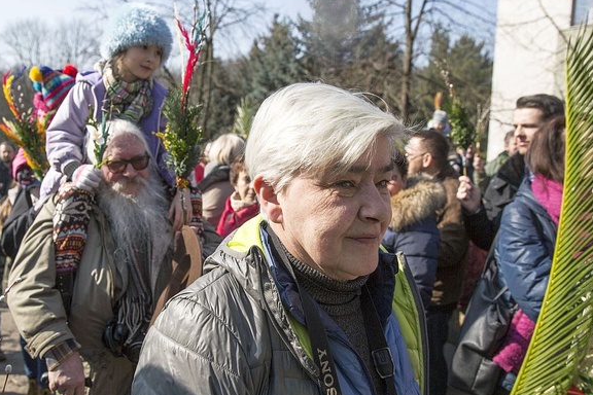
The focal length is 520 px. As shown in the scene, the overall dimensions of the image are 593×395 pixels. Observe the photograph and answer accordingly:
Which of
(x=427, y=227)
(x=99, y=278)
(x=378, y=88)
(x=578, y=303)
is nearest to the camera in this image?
(x=578, y=303)

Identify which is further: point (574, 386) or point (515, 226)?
point (515, 226)

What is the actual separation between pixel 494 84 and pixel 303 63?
743 centimetres

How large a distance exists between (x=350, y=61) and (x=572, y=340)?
53.5ft

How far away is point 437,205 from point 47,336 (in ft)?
7.92

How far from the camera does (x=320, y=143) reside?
1379mm

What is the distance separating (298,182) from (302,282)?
0.30 m

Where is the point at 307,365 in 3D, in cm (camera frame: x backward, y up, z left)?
(-133, -43, -3)

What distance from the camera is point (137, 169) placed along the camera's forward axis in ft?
8.99

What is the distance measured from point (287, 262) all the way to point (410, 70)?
10873 mm

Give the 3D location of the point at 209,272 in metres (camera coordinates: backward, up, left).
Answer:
(-1.53, -0.22, 0.26)

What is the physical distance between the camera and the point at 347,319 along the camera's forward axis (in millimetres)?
1616

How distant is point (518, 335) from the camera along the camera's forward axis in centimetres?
284

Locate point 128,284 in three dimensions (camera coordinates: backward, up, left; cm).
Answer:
(-256, -43, 84)

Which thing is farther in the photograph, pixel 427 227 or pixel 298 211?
pixel 427 227

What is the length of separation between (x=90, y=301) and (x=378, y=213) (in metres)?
1.64

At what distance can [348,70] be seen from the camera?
46.6 ft

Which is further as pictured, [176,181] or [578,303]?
[176,181]

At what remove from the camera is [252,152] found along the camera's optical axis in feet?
5.14

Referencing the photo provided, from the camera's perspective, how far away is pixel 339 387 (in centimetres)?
139

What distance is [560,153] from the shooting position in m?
2.72

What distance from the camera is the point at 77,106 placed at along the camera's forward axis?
294 centimetres

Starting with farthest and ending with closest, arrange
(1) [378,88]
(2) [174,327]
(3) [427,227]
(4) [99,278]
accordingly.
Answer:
(1) [378,88] → (3) [427,227] → (4) [99,278] → (2) [174,327]
